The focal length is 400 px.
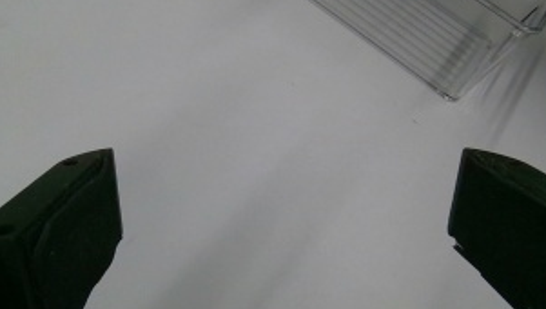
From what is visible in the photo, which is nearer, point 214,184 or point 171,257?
point 171,257

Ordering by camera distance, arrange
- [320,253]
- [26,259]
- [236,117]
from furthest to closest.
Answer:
[236,117], [320,253], [26,259]

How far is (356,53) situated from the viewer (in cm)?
29.9

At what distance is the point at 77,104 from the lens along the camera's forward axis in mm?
223

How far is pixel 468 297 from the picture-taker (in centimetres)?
22.5

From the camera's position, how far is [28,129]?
0.208 m

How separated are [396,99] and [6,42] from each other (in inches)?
10.04

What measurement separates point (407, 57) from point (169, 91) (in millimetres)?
183

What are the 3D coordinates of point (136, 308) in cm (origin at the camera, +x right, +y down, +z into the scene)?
(-6.4, 7.2, 17.9)

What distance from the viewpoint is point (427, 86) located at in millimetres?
302

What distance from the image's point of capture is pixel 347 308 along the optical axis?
20.4cm

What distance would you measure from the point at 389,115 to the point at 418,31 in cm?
9.5

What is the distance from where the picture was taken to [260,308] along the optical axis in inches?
7.59

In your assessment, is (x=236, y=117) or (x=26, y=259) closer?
(x=26, y=259)

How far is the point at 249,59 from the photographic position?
27.1cm

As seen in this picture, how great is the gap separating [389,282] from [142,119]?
0.168 metres

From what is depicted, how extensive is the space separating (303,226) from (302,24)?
0.160 metres

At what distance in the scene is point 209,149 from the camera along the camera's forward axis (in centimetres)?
23.0

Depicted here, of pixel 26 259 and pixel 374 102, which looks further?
pixel 374 102

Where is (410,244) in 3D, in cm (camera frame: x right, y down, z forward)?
(8.1, 5.3, 23.2)

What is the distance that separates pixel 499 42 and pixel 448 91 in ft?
0.175

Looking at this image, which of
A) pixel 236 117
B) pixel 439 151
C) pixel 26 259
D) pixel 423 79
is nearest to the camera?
pixel 26 259

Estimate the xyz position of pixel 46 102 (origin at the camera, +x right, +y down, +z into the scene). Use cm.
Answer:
(-12.8, -2.9, 21.9)
